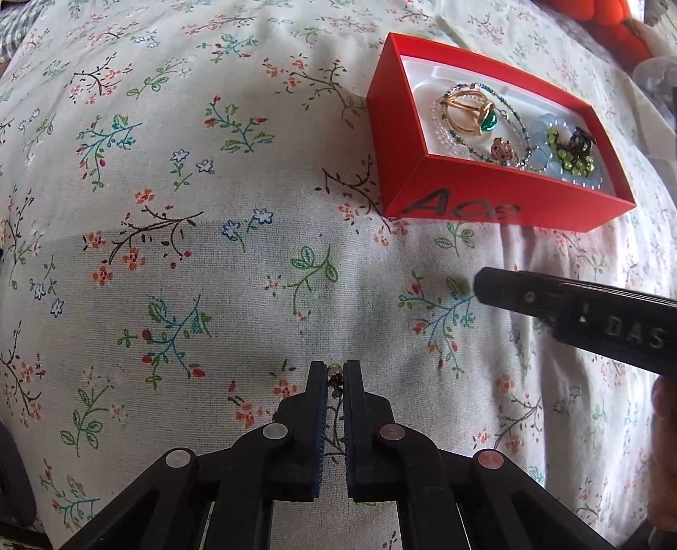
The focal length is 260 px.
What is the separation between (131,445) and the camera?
100mm

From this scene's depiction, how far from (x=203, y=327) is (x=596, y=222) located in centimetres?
26.1

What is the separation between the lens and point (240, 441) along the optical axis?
0.230 feet

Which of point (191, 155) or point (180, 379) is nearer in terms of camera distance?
point (180, 379)

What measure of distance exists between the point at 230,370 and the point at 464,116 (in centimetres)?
17.4

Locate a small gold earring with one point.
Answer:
[334,374]

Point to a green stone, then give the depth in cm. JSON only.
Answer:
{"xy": [488, 122], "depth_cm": 13.6}

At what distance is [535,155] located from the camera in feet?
0.476

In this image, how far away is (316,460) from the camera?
0.227 ft

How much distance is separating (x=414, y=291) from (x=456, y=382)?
0.051m

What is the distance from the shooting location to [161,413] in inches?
4.22

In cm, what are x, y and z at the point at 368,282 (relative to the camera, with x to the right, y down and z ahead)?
(1.4, -0.1, 14.7)

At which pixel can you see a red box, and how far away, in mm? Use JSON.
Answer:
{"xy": [486, 205], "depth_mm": 150}

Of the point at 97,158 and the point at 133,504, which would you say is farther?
the point at 97,158

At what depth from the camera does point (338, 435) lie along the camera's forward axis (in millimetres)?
124

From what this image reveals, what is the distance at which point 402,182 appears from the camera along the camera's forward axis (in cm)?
13.2

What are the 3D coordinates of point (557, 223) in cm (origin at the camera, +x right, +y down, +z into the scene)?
(15.0, -4.2, 17.0)

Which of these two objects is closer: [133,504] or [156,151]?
[133,504]

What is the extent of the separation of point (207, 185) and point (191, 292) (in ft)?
0.176

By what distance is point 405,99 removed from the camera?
119 millimetres
